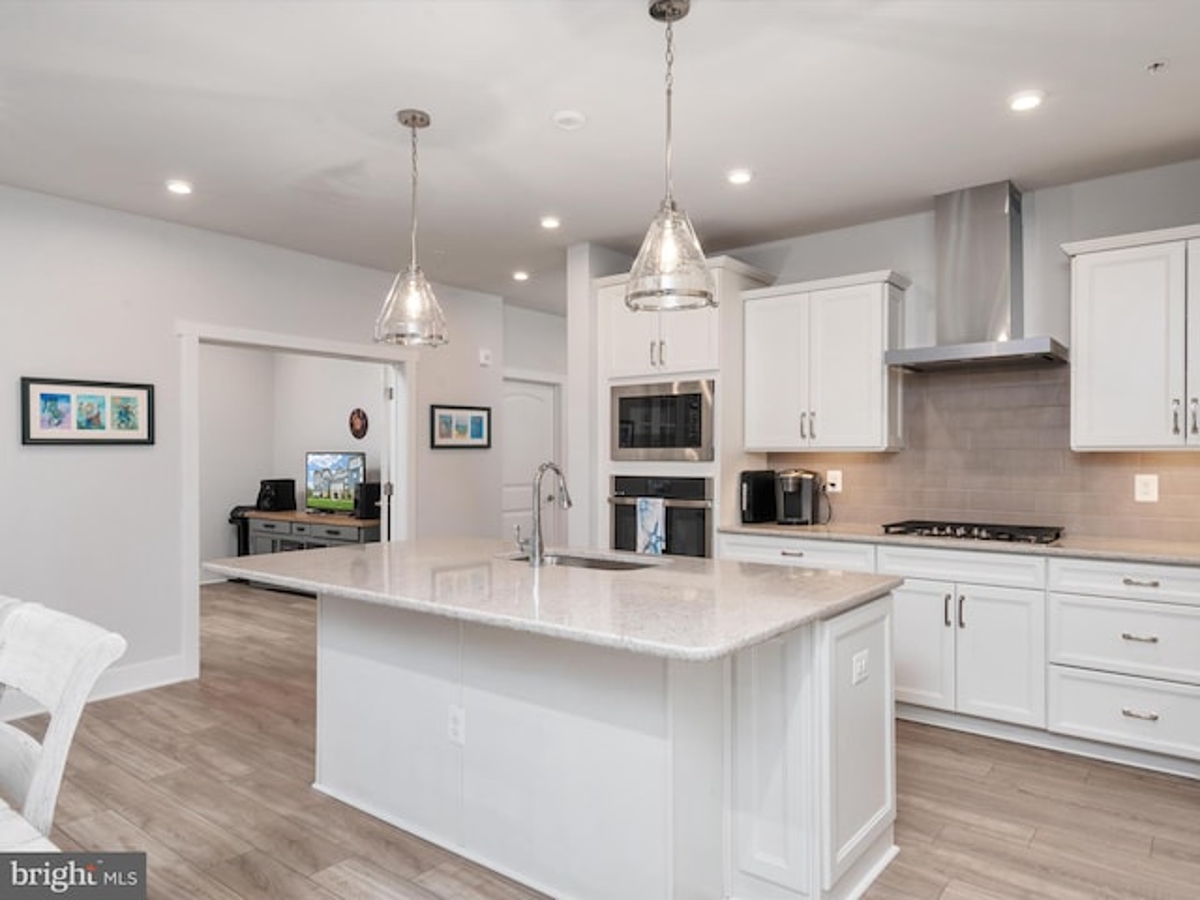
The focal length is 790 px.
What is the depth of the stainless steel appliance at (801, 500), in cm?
432.0
